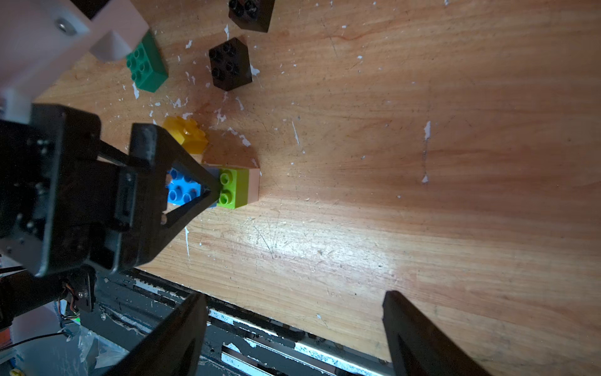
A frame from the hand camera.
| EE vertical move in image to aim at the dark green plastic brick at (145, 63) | Up. |
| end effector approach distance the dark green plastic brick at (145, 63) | 19.9 cm. |
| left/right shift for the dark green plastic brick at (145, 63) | Left: 16.7 cm. |
